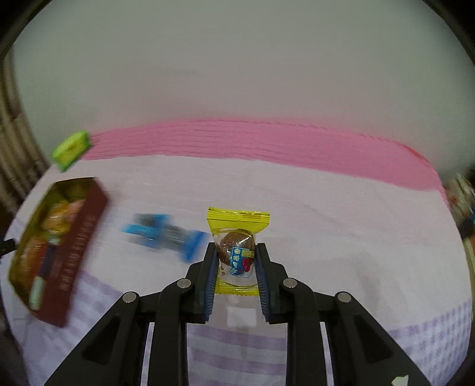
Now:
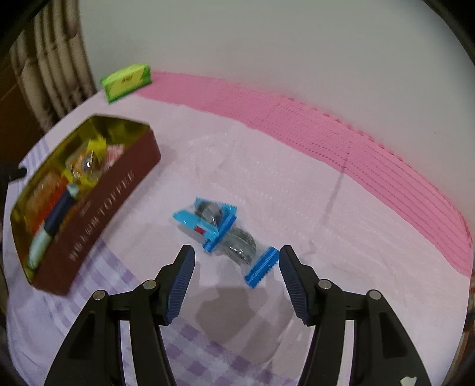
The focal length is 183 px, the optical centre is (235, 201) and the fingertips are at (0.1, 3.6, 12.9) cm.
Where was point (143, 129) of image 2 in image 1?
[94, 182]
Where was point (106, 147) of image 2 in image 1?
[69, 205]
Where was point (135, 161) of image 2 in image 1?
[92, 207]
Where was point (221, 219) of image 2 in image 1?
[160, 225]
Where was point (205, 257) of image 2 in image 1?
[155, 255]
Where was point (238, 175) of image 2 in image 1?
[168, 192]
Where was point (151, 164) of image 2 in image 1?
[104, 206]
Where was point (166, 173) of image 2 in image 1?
[117, 208]
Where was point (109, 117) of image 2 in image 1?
[67, 181]
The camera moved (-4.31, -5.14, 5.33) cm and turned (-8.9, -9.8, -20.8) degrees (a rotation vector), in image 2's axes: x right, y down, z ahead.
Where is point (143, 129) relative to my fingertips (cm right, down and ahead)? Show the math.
Same point in image 1: (94, 182)
Lens distortion: too large to triangulate
Estimated depth ≈ 19.7 cm
Right of the camera ≈ -11.7 cm
Down from the camera ≈ -9.1 cm
Offset = (right, down, depth) - fingertips = (-11.7, -9.1, 19.7) - (0.1, 3.6, 12.9) = (-11.8, -12.7, 6.8) cm
Would closing now pinch that exact spot? no
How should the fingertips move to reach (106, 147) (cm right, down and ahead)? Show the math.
Same point in image 1: (69, 205)
Lens distortion: too large to triangulate
Estimated depth ≈ 17.7 cm
Right of the camera ≈ -16.0 cm
Down from the camera ≈ -6.7 cm
Offset = (right, down, depth) - fingertips = (-16.0, -6.7, 17.7) - (0.1, 3.6, 12.9) = (-16.1, -10.3, 4.8) cm
Would closing now pinch that exact spot? no
